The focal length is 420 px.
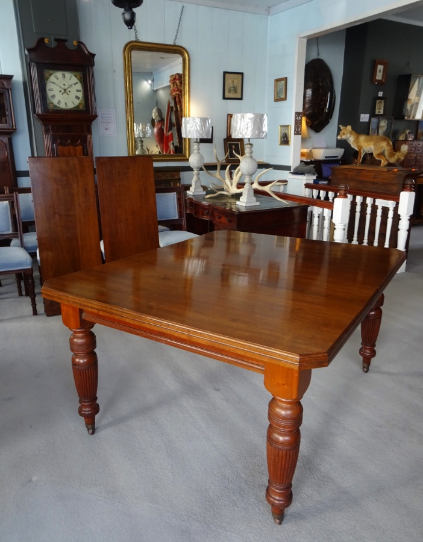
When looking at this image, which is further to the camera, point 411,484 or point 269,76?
point 269,76

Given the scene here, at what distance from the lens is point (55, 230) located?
2.83m

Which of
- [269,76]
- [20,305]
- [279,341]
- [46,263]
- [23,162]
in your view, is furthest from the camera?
[269,76]

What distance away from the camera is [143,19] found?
15.7ft

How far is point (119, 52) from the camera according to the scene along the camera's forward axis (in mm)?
4723

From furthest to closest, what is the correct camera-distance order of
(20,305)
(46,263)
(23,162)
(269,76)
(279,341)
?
(269,76) → (23,162) → (20,305) → (46,263) → (279,341)

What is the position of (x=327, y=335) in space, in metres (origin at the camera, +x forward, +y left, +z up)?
(1.20, -0.33, -0.19)

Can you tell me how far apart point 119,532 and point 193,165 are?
336 cm

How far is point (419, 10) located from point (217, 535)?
7164 millimetres

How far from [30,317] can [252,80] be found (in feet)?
13.9

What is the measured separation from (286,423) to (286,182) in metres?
3.91

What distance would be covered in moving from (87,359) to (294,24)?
5033mm

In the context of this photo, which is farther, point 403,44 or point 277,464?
point 403,44

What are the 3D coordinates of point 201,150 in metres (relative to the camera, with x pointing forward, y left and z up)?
(5.44, 0.13, 1.57)

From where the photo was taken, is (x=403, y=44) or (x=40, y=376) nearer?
(x=40, y=376)

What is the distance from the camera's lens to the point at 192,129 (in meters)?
4.00

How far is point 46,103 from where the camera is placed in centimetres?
408

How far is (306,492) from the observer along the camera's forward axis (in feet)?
5.09

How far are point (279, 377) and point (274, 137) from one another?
16.4 feet

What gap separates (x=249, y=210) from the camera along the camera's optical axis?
3.29 meters

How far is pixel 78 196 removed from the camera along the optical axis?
283cm

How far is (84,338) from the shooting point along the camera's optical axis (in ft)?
5.55

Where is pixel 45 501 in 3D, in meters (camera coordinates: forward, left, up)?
(1.50, 0.59, -0.83)
